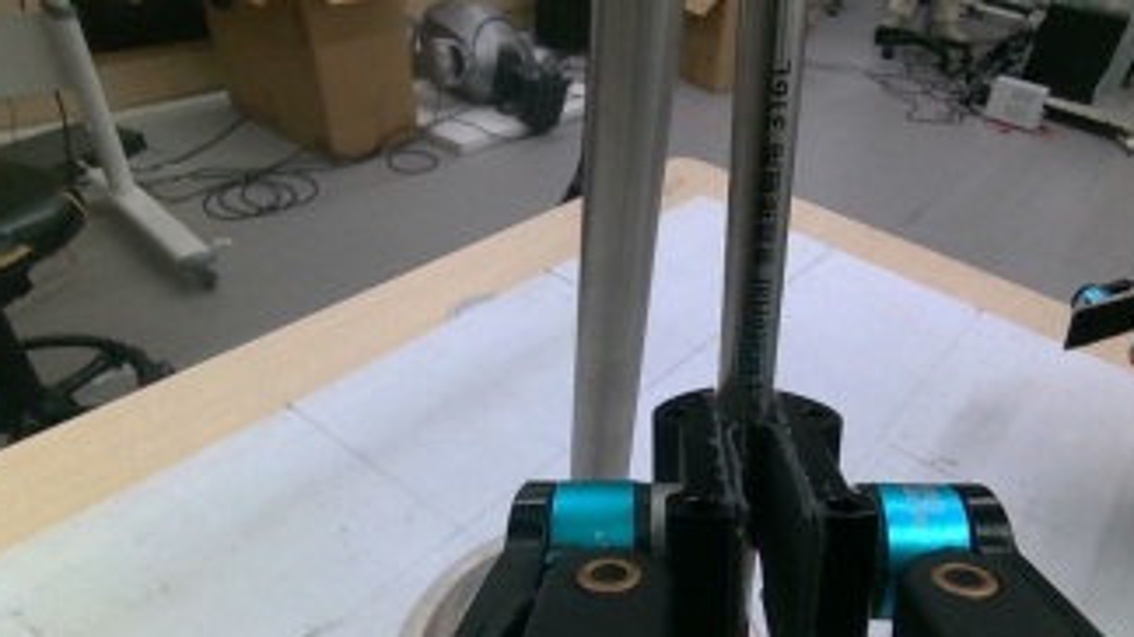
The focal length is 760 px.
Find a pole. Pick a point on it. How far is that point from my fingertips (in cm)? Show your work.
Where the fingertips would meet: pixel (730, 470), depth: about 11.4 cm
Pole: pixel (624, 225), depth: about 16.8 cm
Forward = object depth - fingertip depth = 16.8 - 11.4 = 5.4 cm
Right of the fingertips: about -1.9 cm
Down from the fingertips: about -5.1 cm
Straight-line distance = sqrt(forward^2 + right^2 + down^2) = sqrt(5.4^2 + (-1.9)^2 + (-5.1)^2) = 7.7 cm
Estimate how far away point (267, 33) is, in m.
1.943
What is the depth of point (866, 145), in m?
2.575
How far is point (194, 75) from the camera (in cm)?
223.7
